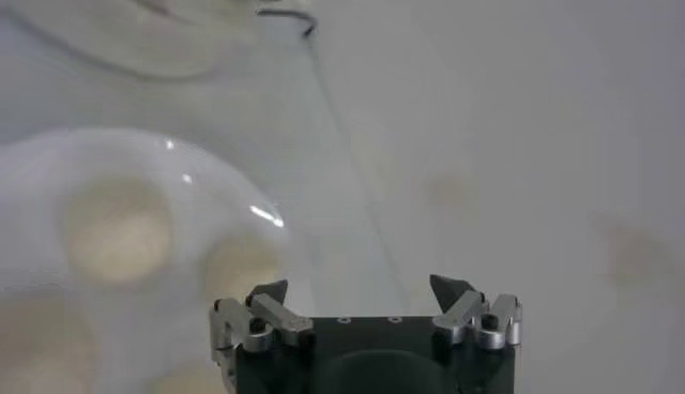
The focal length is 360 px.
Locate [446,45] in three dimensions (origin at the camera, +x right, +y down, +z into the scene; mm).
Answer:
(140, -217, 493)

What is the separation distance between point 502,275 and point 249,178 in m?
0.348

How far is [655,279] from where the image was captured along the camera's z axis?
1.235 ft

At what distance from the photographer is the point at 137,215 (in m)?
0.293

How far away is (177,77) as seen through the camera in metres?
0.373

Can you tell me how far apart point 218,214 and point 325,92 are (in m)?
0.302

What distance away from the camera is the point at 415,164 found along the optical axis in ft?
1.757

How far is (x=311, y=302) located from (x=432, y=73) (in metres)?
0.356

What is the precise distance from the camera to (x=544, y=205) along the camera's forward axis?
43.5cm

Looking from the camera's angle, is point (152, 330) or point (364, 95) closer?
point (152, 330)

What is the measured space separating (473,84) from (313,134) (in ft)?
0.756

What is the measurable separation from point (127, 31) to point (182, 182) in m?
0.145

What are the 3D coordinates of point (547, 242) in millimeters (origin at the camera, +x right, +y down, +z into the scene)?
(248, 51, 436)

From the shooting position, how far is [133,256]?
283mm

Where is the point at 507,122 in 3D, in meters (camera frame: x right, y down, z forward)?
(0.207, -0.101, 0.453)

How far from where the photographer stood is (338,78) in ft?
1.993

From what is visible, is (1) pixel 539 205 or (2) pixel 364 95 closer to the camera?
(1) pixel 539 205

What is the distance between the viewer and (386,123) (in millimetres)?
560

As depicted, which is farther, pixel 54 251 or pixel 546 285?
pixel 546 285

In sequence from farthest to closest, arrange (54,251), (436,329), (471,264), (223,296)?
1. (471,264)
2. (223,296)
3. (54,251)
4. (436,329)

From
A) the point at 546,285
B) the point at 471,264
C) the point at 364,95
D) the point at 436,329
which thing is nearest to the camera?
the point at 436,329

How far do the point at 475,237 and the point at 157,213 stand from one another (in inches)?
15.33

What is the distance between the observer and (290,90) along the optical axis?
0.505 meters
